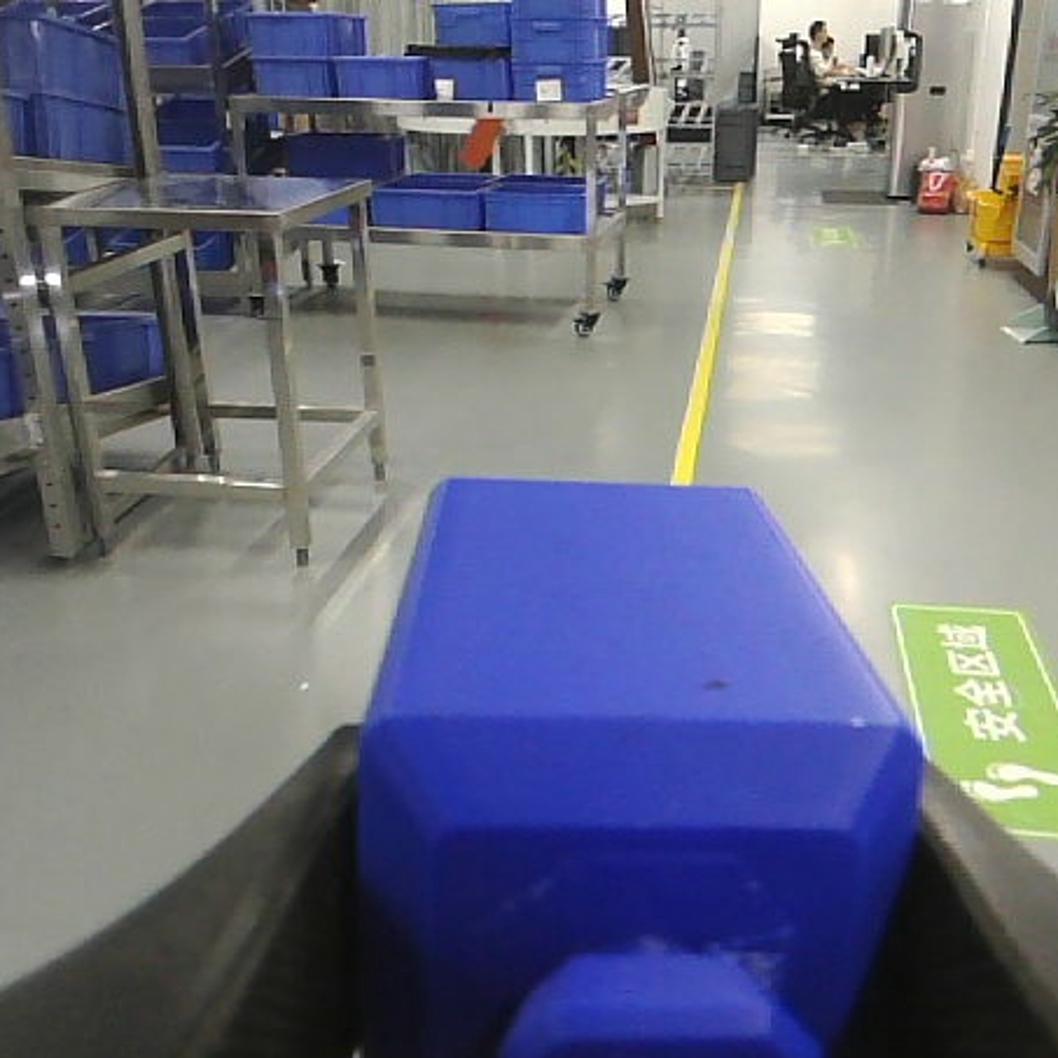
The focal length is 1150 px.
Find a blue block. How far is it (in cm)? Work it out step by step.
Location: (638, 704)
Endpoints: (358, 799), (919, 799)
Apparent size = 919 − 358 = 561 px
True size ≈ 4.4 cm
Depth = focal length × true size / apparent size = 1150 × 4.4 / 561 = 9.0 cm
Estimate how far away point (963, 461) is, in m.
3.279
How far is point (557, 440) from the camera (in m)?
3.405
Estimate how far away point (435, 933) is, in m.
0.085
